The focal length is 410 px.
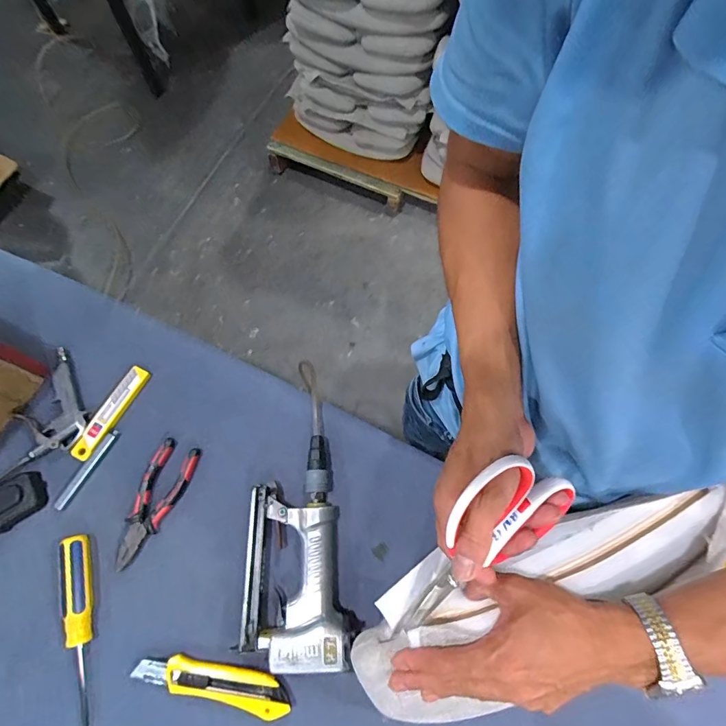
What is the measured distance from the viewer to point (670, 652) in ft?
0.88

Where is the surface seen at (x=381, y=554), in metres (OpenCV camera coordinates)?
(0.023, 0.235, 0.500)

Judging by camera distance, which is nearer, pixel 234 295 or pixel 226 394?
pixel 226 394

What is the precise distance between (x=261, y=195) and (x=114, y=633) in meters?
1.50

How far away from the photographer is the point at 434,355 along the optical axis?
0.49 meters

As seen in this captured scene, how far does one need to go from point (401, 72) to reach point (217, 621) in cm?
133.8

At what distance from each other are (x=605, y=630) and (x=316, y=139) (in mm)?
1533

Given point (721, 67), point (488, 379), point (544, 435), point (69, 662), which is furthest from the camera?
point (69, 662)

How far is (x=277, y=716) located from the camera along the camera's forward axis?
0.43 m

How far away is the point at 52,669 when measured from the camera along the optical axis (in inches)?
17.53

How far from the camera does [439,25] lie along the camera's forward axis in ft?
3.49

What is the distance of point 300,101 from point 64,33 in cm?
144.0

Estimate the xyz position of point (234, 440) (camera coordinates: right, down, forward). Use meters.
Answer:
(-0.174, 0.104, 0.551)

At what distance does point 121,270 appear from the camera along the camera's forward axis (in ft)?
4.85

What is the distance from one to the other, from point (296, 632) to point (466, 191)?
18.70 inches

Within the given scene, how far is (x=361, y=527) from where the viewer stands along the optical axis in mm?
513

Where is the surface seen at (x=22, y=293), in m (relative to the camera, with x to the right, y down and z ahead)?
(-0.504, -0.103, 0.604)

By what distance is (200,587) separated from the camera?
48.2cm

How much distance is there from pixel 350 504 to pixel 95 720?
0.34 m

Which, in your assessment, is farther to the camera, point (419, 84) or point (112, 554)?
point (419, 84)

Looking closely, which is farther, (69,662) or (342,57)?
(342,57)

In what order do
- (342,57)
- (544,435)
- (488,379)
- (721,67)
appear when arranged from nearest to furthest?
(721,67), (488,379), (544,435), (342,57)

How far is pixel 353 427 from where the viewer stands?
0.57 m
